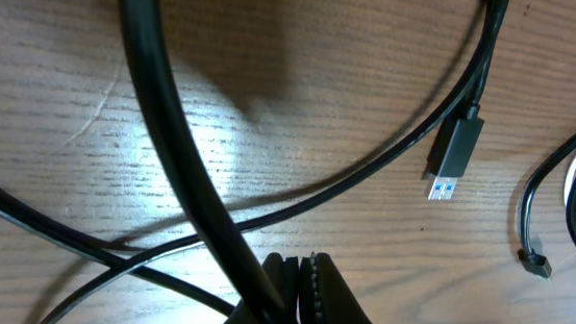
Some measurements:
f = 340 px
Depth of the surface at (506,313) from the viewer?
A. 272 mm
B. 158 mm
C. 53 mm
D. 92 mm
A
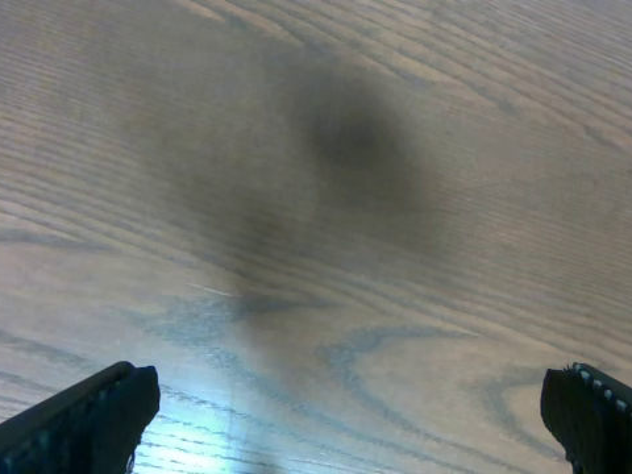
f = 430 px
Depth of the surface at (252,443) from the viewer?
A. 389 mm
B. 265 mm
B
